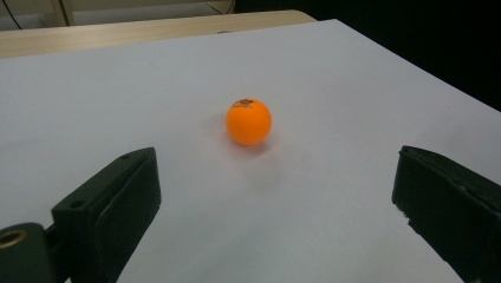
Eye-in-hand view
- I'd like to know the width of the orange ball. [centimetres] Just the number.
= 3.7
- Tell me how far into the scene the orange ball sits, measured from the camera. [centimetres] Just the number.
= 20.6
